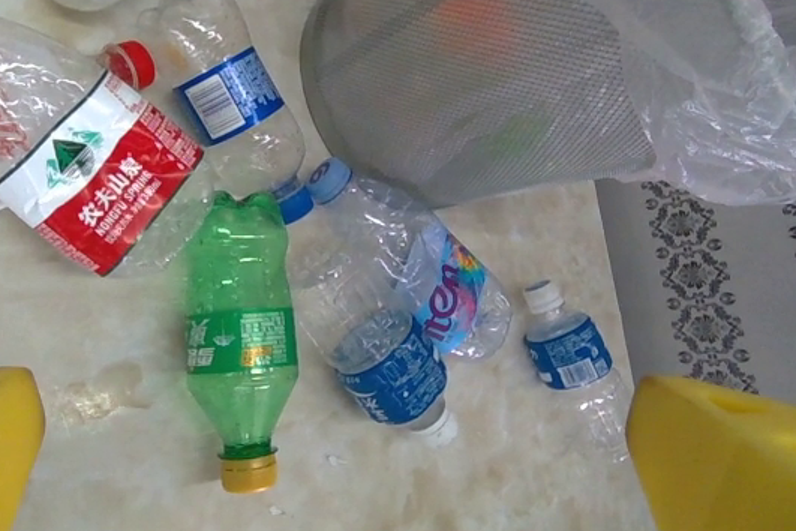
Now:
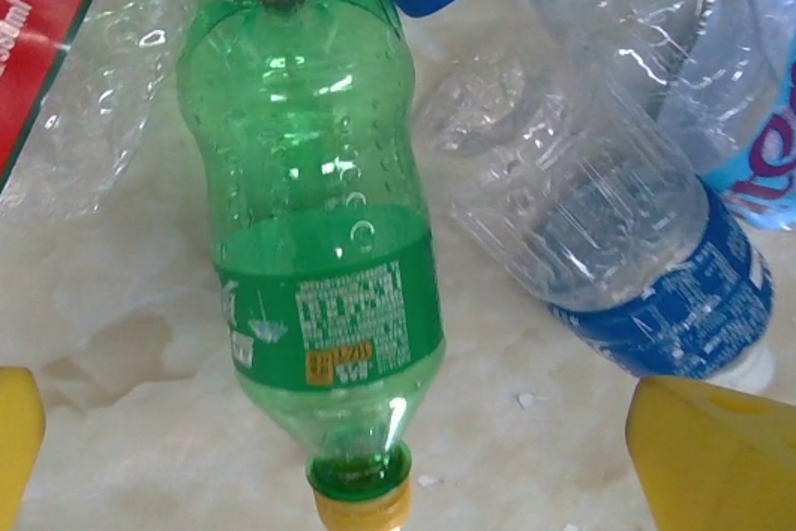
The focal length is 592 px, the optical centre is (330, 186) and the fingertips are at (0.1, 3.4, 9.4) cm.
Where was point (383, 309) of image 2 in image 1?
[277, 332]
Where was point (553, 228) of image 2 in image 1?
[343, 324]
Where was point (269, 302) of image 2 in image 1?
[227, 325]
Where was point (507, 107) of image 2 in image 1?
[323, 260]
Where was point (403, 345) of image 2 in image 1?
[284, 353]
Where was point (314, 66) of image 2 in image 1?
[251, 229]
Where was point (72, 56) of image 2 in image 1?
[173, 201]
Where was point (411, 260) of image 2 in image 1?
[288, 314]
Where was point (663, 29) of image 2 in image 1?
[390, 248]
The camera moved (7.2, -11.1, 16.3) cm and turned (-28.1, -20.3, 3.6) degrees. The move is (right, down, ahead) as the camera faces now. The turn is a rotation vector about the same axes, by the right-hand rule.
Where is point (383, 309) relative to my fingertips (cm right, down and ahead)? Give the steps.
Same point in image 1: (277, 332)
Lens distortion: small
With the camera's turn undone = (277, 332) rotated by (28.1, 20.3, -3.6) degrees = (495, 29)
Parallax in y = 29 − 309 = -280 px
Pixels from centre = 29 − 186 = -157 px
Depth = (focal length × move down − pixels from centre × move ahead) ÷ parallax = (592 × (-11.1) − (-157) × 16.3) ÷ (-280) = (-6571.2 − (-2559.1)) ÷ (-280) = -4012.1 ÷ (-280) = 14.3 cm
Right of the camera = (x − centre x) × depth ÷ focal length = (383 − 330) × 14.3 ÷ 592 = 1.3 cm
Down from the camera = (y − centre y) × depth ÷ focal length = (309 − 186) × 14.3 ÷ 592 = 3.0 cm
From the fingertips = (right, down, depth) − fingertips = (1.3, 3.0, 14.3) − (0.1, 3.4, 9.4) = (1.2, -0.4, 4.9) cm
Between the fingers? no
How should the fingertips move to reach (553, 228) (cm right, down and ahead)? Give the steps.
Same point in image 1: (343, 324)
Lens distortion: small
With the camera's turn undone = (343, 324) rotated by (28.1, 20.3, -3.6) degrees = (569, 15)
Parallax in y = 15 − 228 = -213 px
Pixels from centre = 15 − 186 = -171 px
Depth = (focal length × move down − pixels from centre × move ahead) ÷ parallax = (592 × (-11.1) − (-171) × 16.3) ÷ (-213) = (-6571.2 − (-2787.3)) ÷ (-213) = -3783.9 ÷ (-213) = 17.8 cm
Right of the camera = (x − centre x) × depth ÷ focal length = (553 − 330) × 17.8 ÷ 592 = 6.7 cm
Down from the camera = (y − centre y) × depth ÷ focal length = (228 − 186) × 17.8 ÷ 592 = 1.3 cm
From the fingertips = (right, down, depth) − fingertips = (6.7, 1.3, 17.8) − (0.1, 3.4, 9.4) = (6.6, -2.1, 8.4) cm
Between the fingers? no
